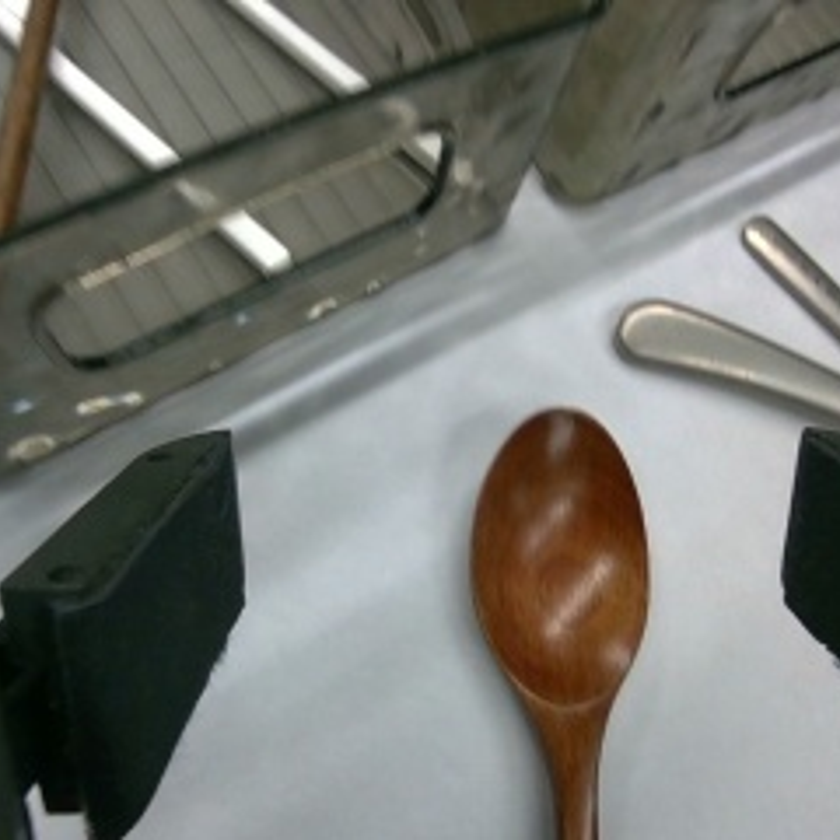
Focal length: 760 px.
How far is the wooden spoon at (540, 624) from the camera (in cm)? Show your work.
Real span ≈ 3.7 cm
Endpoints: (481, 624), (645, 624)
Apparent span = 645 − 481 = 164 px
Distance from the camera = focal length × real span ÷ apparent span = 760 × 3.7 ÷ 164 = 17.1 cm
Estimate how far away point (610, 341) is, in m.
0.206
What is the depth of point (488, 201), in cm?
18.7
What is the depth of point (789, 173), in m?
0.238
